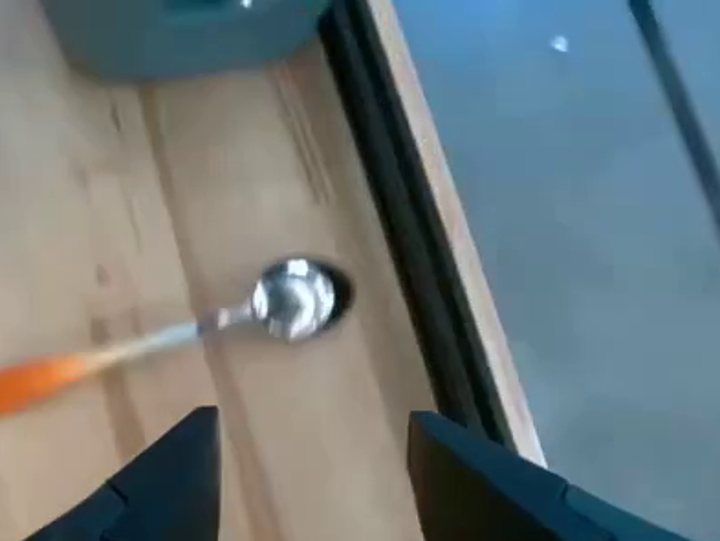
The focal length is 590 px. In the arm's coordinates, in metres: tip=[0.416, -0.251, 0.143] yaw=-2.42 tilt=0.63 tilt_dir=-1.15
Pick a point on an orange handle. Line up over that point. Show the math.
Orange handle: at (11, 387)
Where the gripper would land: (225, 454)
Error right in the image ≈ -0.084 m
Error up in the image ≈ 0.024 m
Image right, in the arm's axes = (cos(yaw), sin(yaw)) = (cos(-2.42), sin(-2.42)) = (-0.751, -0.661)
Image up, in the arm's axes = (-sin(yaw), cos(yaw)) = (0.661, -0.751)
Move = error right · image right + error up · image up = -0.084 · (-0.751, -0.661) + 0.024 · (0.661, -0.751) = (0.079, 0.038) m
New position = tip + move = (0.416, -0.251) + (0.079, 0.038) = (0.495, -0.213) m
Length of the move = √(0.079² + 0.038²) = 0.088 m
Lined up to begin with (within 0.02 m)? 0.088 ≥ 0.02, so no
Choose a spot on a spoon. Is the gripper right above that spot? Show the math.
Spoon: at (301, 296)
Where the gripper would land: (225, 454)
Error right in the image ≈ 0.030 m
Error up in the image ≈ 0.068 m
Image right, in the arm's axes = (cos(yaw), sin(yaw)) = (cos(-2.42), sin(-2.42)) = (-0.751, -0.661)
Image up, in the arm's axes = (-sin(yaw), cos(yaw)) = (0.661, -0.751)
Move = error right · image right + error up · image up = 0.030 · (-0.751, -0.661) + 0.068 · (0.661, -0.751) = (0.022, -0.071) m
New position = tip + move = (0.416, -0.251) + (0.022, -0.071) = (0.438, -0.322) m
Length of the move = √(0.022² + (-0.071)²) = 0.074 m
Lined up (within 0.02 m)? 0.074 ≥ 0.02, so no
